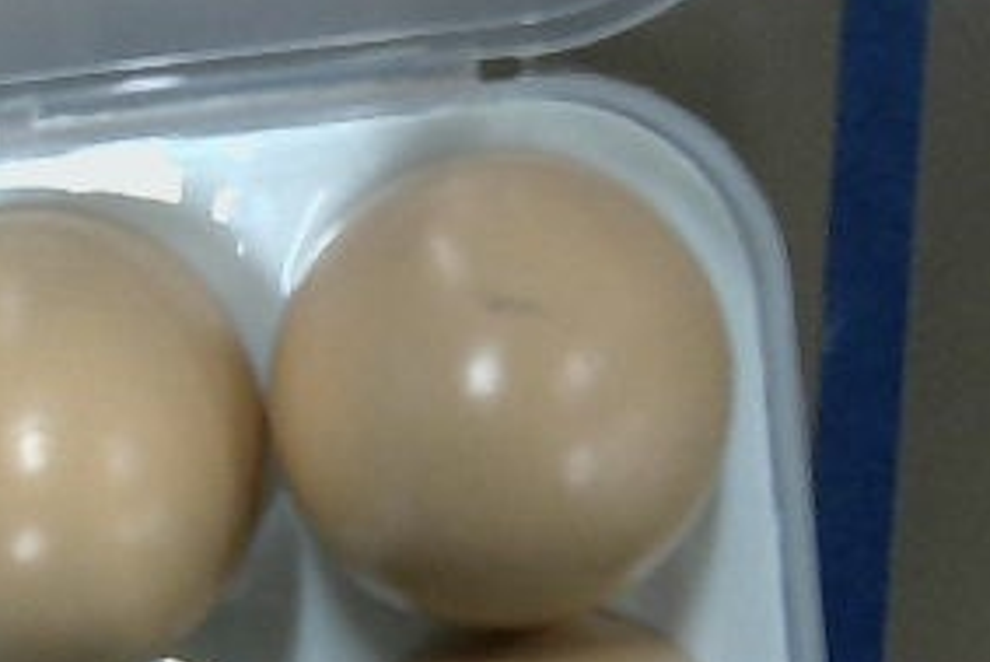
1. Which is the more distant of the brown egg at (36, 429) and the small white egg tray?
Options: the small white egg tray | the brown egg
the small white egg tray
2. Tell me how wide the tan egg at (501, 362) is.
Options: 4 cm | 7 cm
4 cm
